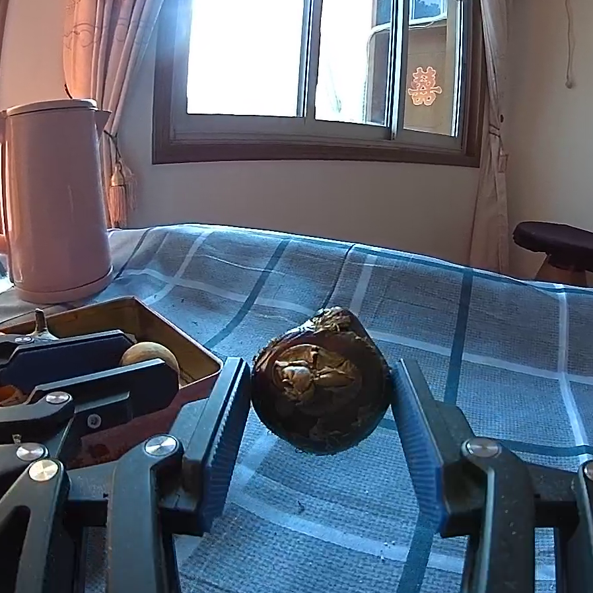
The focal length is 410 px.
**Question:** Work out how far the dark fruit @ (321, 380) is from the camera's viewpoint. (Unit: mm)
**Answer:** around 108 millimeters

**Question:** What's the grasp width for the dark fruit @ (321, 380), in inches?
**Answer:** around 1.6 inches

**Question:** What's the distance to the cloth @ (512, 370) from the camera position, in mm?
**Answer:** around 318 millimeters

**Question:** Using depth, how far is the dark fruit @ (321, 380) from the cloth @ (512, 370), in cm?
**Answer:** around 27.6 centimeters

